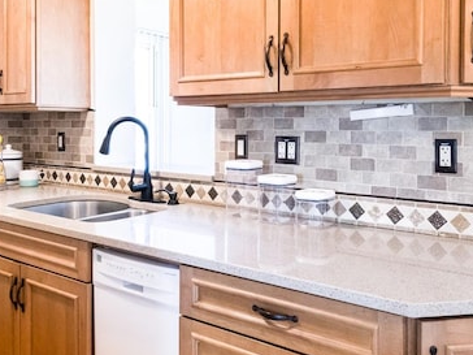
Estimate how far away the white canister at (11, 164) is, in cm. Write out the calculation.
Opposite edges: (10, 144), (12, 180)
Actual span ≈ 22.7 cm
Span in the image = √((12 - 10)² + (180 - 144)²) = 36 px
Focal length ≈ 480 px
Depth = focal length · actual span / span in the image = 480 · 22.7 / 36 = 302.7 cm
